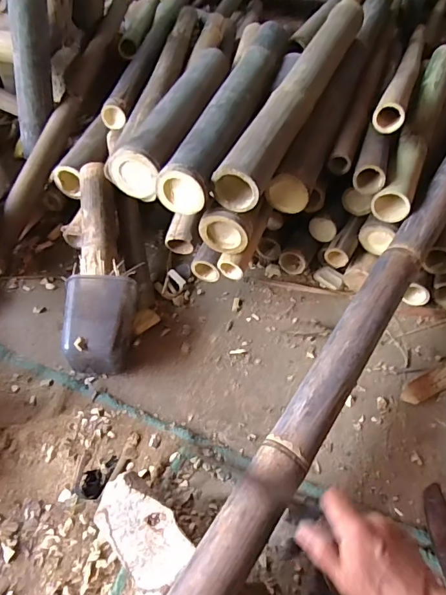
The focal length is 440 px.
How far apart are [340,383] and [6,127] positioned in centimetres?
106.5

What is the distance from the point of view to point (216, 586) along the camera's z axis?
0.445 meters

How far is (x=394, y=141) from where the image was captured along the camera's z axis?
33.27 inches

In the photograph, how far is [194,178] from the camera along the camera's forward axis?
616mm

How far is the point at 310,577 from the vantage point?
21.44 inches

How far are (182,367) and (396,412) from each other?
0.348m

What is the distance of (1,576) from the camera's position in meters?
0.526

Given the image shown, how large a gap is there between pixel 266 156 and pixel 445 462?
1.707 feet

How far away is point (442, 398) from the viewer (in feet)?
2.353

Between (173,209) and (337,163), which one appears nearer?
(173,209)

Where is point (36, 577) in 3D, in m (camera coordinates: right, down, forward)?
(-0.222, 0.333, 0.529)

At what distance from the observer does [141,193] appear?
2.250 feet

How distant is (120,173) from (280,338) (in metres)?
0.379

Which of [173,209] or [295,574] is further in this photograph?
[173,209]

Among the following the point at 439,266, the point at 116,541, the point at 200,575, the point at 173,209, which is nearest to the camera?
the point at 200,575

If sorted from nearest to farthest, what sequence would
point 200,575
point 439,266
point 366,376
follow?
1. point 200,575
2. point 366,376
3. point 439,266

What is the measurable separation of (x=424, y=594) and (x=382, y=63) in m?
1.092

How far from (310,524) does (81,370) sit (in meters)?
0.402

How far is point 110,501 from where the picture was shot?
53.5cm

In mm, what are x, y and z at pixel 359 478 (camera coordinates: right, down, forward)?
(195, 259, 634)

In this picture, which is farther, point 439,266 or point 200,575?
point 439,266

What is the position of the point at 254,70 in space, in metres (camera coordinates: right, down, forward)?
(0.061, -0.428, 0.840)

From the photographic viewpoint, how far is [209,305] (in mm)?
809
